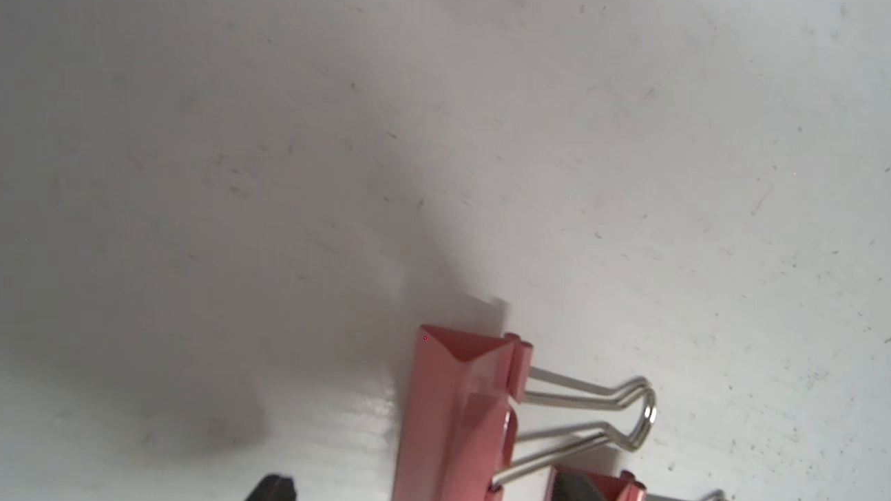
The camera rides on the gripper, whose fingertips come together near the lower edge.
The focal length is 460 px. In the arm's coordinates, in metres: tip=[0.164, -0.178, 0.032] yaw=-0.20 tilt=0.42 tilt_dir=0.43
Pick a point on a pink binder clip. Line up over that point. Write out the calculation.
Pink binder clip: at (472, 371)
Spot straight below the gripper: (397, 429)
Error right in the picture ≈ 0.013 m
Error up in the picture ≈ 0.019 m
Picture right, in the arm's axes = (cos(yaw), sin(yaw)) = (cos(-0.20), sin(-0.20)) = (0.980, -0.199)
Picture up, in the arm's axes = (-sin(yaw), cos(yaw)) = (0.199, 0.980)
Move = error right * picture right + error up * picture up = 0.013 * (0.980, -0.199) + 0.019 * (0.199, 0.980) = (0.017, 0.016) m
Target = tip + move = (0.164, -0.178) + (0.017, 0.016) = (0.181, -0.162) m
Distance to move = sqrt(0.017^2 + 0.016^2) = 0.023 m
Lined up before the move (within 0.02 m)? 0.023 >= 0.02, so no
